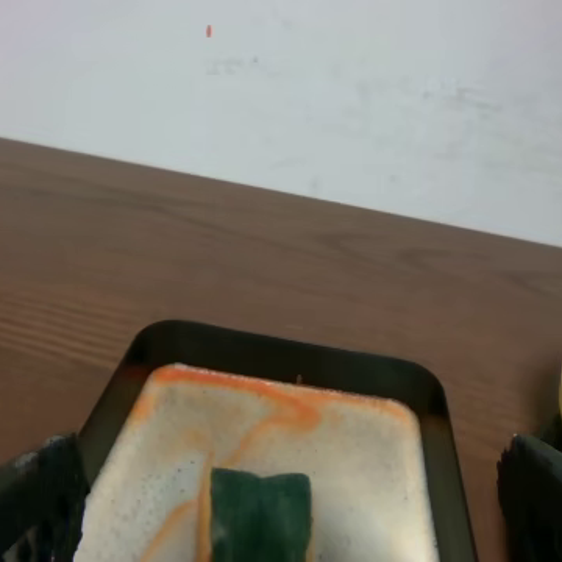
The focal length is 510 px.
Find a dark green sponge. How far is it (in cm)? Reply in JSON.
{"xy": [261, 506], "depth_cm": 23.2}
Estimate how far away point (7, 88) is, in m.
0.582
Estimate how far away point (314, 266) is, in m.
0.484
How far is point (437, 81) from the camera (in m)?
0.512
